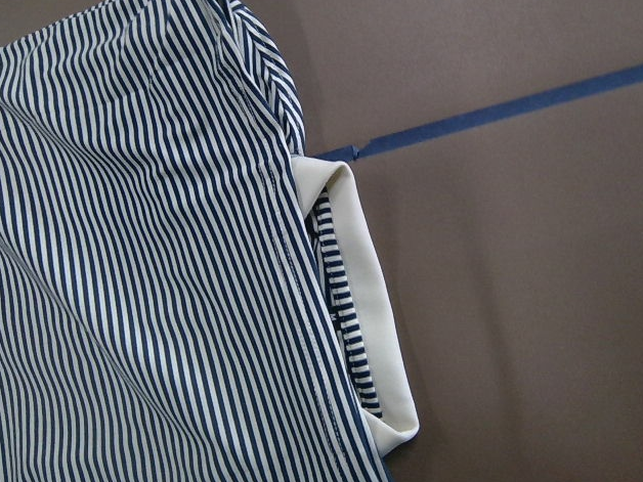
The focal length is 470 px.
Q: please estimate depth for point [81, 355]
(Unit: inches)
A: 12.1 in
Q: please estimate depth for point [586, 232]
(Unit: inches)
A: 10.4 in
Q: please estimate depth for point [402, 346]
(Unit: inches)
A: 11.1 in
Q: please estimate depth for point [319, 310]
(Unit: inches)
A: 10.9 in
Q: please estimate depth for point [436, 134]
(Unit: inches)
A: 11.2 in
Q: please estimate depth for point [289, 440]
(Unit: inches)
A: 10.9 in
